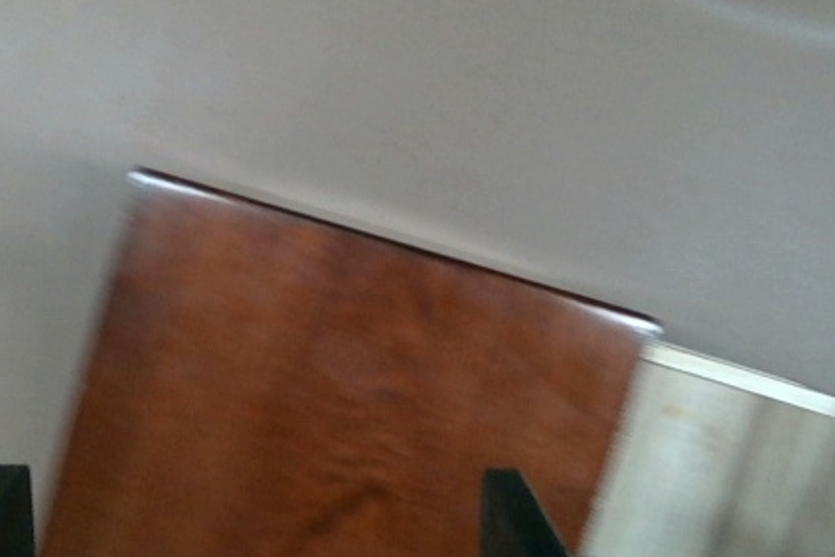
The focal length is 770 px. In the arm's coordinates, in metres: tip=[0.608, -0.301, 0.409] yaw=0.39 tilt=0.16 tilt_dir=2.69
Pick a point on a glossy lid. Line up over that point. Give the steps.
Glossy lid: pixel (338, 429)
Spot straight below the gripper: (329, 361)
Gap right in the image: about 0.004 m
Gap up in the image: about -0.033 m
Image right, in the arm's axes = (cos(yaw), sin(yaw)) = (cos(0.39), sin(0.39)) = (0.925, 0.380)
Image up, in the arm's axes = (-sin(yaw), cos(yaw)) = (-0.380, 0.925)
Move = gap right * image right + gap up * image up = 0.004 * (0.925, 0.380) + (-0.033) * (-0.380, 0.925) = (0.016, -0.029) m
New position = tip + move = (0.608, -0.301) + (0.016, -0.029) = (0.624, -0.330) m
Length of the move = sqrt(0.016^2 + (-0.029)^2) = 0.033 m
Lined up already (within 0.02 m)? 0.033 >= 0.02, so no
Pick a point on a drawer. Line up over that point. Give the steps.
Drawer: pixel (753, 478)
Spot straight below the gripper: (329, 361)
Gap right in the image: about 0.228 m
Gap up in the image: about -0.080 m
Image right, in the arm's axes = (cos(yaw), sin(yaw)) = (cos(0.39), sin(0.39)) = (0.925, 0.380)
Image up, in the arm's axes = (-sin(yaw), cos(yaw)) = (-0.380, 0.925)
Move = gap right * image right + gap up * image up = 0.228 * (0.925, 0.380) + (-0.080) * (-0.380, 0.925) = (0.241, 0.013) m
New position = tip + move = (0.608, -0.301) + (0.241, 0.013) = (0.849, -0.288) m
Length of the move = sqrt(0.241^2 + 0.013^2) = 0.241 m
Lined up already (within 0.02 m)? 0.241 >= 0.02, so no
